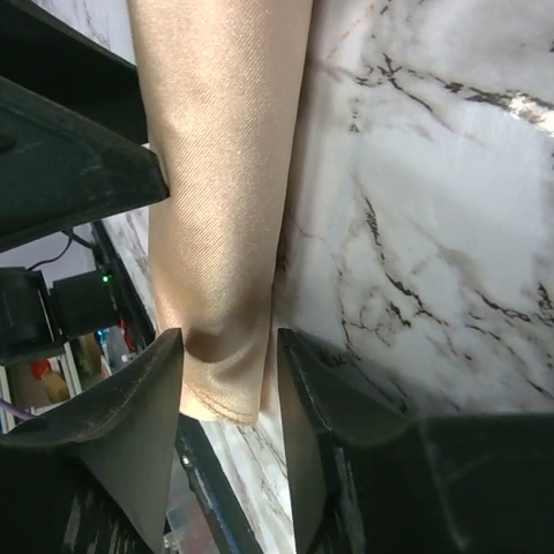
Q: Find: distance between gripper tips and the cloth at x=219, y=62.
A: 8.6 cm.
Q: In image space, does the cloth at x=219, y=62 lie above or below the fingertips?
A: Above.
